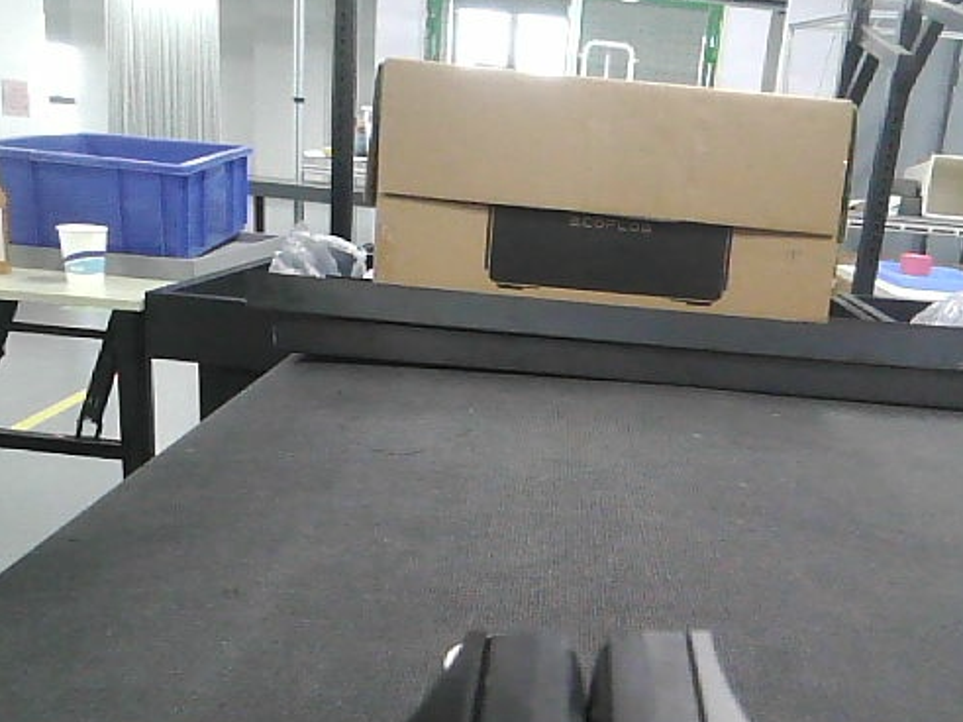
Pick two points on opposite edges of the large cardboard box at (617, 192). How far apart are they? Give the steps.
True size ≈ 44.7 cm
Edges: (378, 170), (841, 213)
Apparent size = √((841 - 378)² + (213 - 170)²) = 465 px
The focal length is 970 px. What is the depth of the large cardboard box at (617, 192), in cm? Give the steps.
Depth = focal length × true size / apparent size = 970 × 44.7 / 465 = 93.2 cm
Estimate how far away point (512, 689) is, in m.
0.095
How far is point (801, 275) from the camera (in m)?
0.956
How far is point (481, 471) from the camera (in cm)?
67.8
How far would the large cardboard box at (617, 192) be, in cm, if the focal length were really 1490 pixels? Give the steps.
Depth = focal length × true size / apparent size = 1490 × 44.7 / 465 = 143.2 cm
